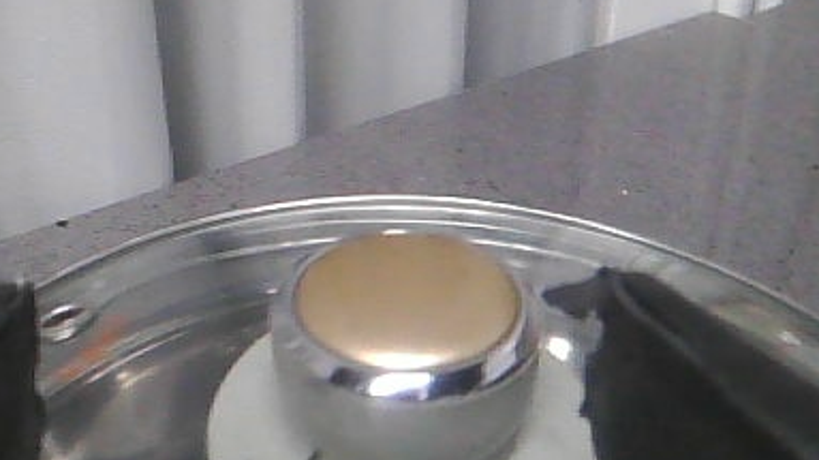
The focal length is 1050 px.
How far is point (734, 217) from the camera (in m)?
0.561
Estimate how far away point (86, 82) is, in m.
0.546
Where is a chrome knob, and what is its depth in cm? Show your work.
Location: (400, 330)
Edge pixels: (276, 361), (535, 361)
Size in the image = 535 - 276 = 259 px
Actual size: about 4.1 cm
Depth = focal length * actual size / size in the image = 1050 * 4.1 / 259 = 16.6 cm
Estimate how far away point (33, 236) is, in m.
0.553
